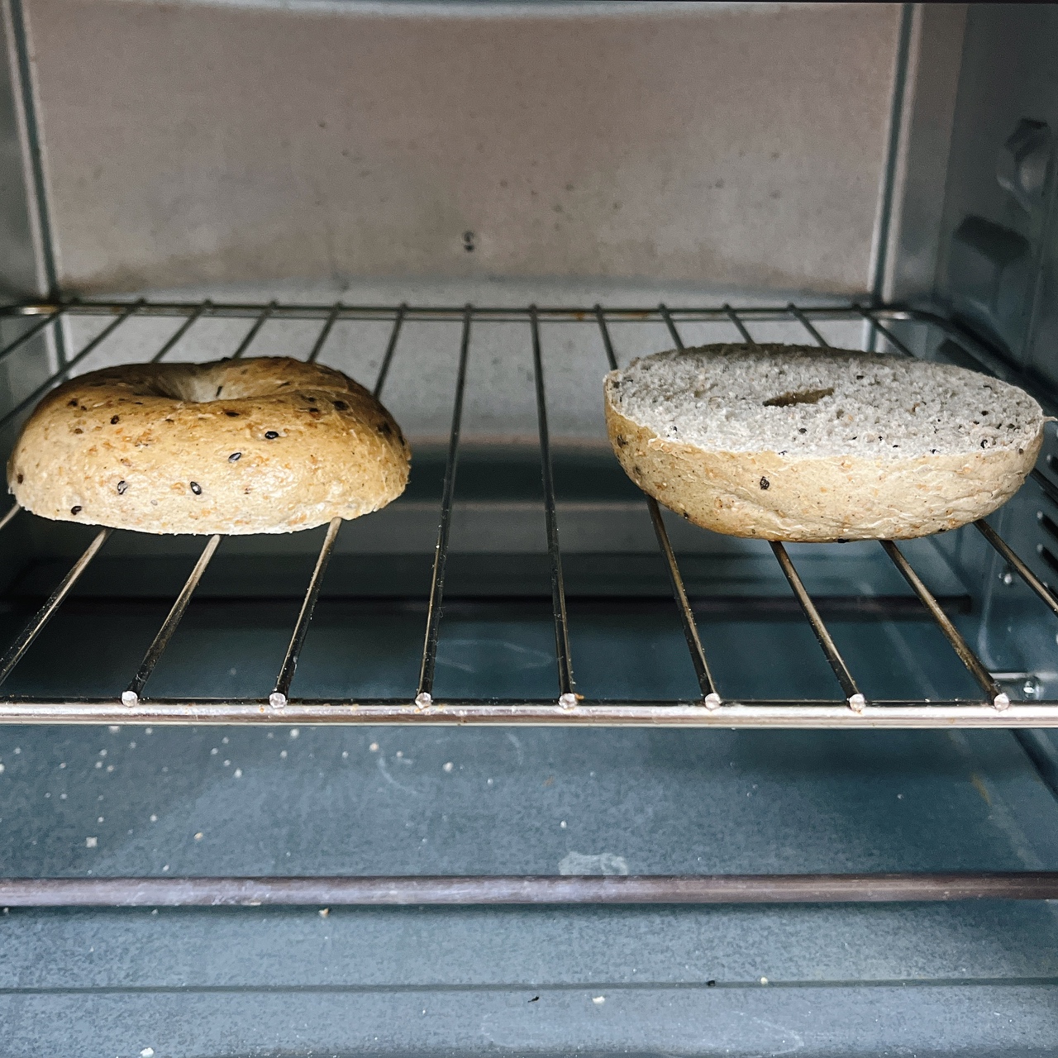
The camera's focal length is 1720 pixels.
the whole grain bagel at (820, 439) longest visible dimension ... 10.2 cm
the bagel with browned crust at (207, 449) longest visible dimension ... 9.7 cm
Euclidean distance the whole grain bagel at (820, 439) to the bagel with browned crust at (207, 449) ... 14.7 cm
